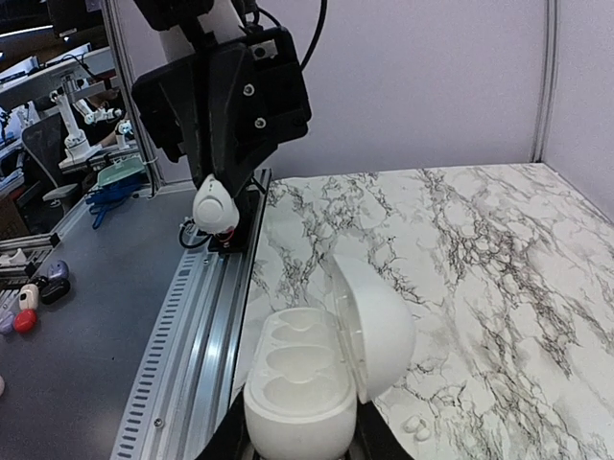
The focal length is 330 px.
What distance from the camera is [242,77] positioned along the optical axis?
14.8cm

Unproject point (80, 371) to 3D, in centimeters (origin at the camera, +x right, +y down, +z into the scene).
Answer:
(-29.8, 19.6, 35.4)

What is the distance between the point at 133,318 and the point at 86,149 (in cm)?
104.0

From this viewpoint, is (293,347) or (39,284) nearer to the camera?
(293,347)

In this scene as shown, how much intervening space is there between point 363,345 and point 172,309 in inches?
17.05

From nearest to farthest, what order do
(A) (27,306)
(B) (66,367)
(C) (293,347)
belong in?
1. (C) (293,347)
2. (B) (66,367)
3. (A) (27,306)

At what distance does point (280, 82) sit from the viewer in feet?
0.605

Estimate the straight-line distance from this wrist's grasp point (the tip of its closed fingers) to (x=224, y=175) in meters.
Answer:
0.085

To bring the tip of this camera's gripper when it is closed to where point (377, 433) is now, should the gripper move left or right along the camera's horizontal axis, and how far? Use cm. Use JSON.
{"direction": "right", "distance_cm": 1.7}

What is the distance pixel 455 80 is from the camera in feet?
2.150

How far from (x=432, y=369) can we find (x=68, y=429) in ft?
1.427

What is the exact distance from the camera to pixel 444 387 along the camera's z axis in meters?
0.296

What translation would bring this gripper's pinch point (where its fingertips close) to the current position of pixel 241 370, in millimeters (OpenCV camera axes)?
(-66, 109, 255)

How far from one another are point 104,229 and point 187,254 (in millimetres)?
276

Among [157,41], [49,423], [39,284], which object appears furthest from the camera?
[157,41]

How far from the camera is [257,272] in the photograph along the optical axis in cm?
48.8

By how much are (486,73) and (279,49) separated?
0.702m

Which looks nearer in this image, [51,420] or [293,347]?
[293,347]

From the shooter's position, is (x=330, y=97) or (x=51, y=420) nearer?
(x=51, y=420)

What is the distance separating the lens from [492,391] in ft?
0.914

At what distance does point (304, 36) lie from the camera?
2.001 ft

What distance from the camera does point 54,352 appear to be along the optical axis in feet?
1.249

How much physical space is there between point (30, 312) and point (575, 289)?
2.860 feet

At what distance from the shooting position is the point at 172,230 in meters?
0.621

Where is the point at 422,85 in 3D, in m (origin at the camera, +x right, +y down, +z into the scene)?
(0.280, -0.323, 0.668)

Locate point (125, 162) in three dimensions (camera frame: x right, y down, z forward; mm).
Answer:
(-525, -199, 896)

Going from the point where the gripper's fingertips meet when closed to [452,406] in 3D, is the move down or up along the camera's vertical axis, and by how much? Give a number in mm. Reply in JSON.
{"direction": "down", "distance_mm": 129}
